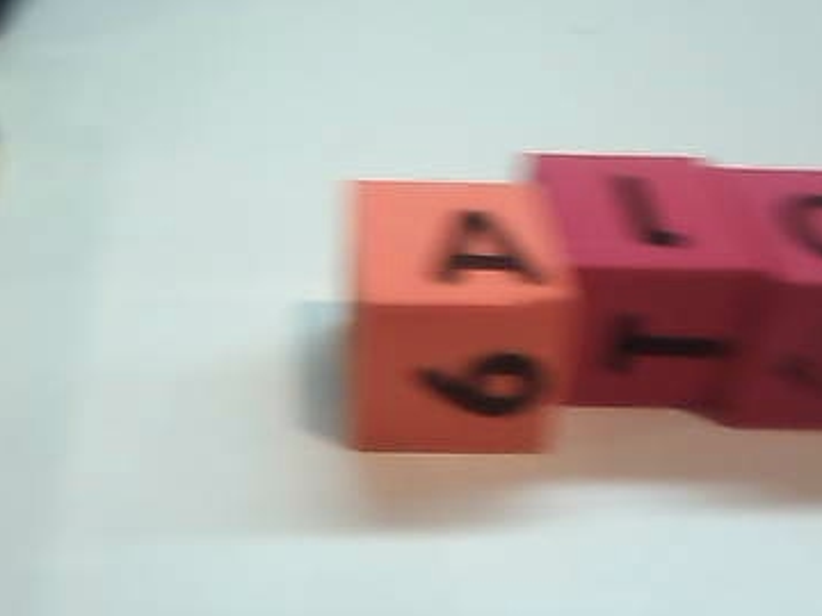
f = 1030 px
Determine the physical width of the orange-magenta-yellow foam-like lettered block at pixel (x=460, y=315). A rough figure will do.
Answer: 5 cm
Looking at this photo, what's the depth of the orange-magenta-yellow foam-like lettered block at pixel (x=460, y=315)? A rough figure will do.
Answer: 24 cm
